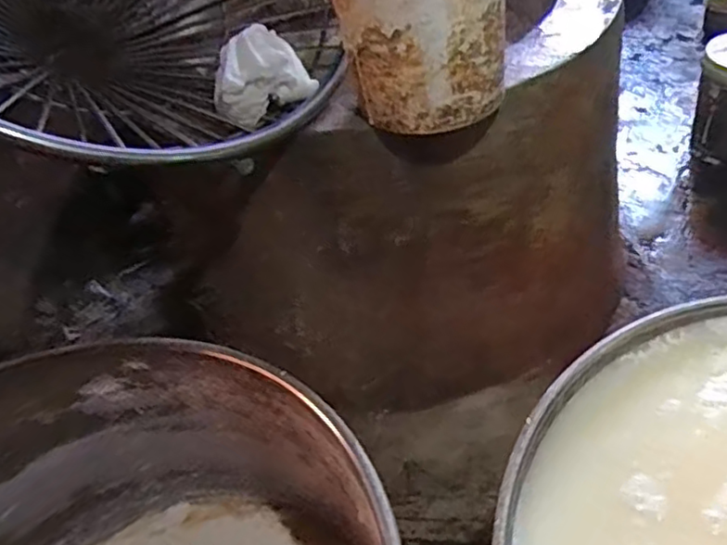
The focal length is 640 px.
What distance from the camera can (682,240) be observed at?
6.553 feet

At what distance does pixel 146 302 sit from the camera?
210.4 cm

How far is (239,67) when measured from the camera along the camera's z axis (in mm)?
1125

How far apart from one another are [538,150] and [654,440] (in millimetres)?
677

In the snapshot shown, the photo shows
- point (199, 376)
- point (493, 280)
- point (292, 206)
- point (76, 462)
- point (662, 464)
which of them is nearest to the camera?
point (662, 464)

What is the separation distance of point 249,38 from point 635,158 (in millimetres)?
1733

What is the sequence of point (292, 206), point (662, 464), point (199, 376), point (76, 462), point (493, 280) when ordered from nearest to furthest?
point (662, 464)
point (199, 376)
point (76, 462)
point (292, 206)
point (493, 280)

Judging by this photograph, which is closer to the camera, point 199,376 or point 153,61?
point 199,376

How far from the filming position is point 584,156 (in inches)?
53.88

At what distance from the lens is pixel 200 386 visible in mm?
948

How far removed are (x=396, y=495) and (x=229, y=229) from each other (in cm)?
67.8

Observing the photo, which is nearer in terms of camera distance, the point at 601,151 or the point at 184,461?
the point at 184,461

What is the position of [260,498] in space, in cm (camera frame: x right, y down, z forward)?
(-17.8, 40.1, 117.4)

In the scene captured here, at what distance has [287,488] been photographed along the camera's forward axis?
111.4 cm

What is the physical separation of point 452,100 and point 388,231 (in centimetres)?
33.6

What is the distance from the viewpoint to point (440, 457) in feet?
4.761

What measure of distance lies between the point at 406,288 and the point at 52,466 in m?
0.705

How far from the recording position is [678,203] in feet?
6.991

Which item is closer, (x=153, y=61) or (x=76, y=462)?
(x=76, y=462)

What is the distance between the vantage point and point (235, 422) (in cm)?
100.2

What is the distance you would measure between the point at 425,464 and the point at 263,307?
0.517m

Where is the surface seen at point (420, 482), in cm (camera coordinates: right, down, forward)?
(13.1, 46.4, 142.1)

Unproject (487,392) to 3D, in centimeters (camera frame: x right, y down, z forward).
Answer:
(30.5, 29.1, 153.7)
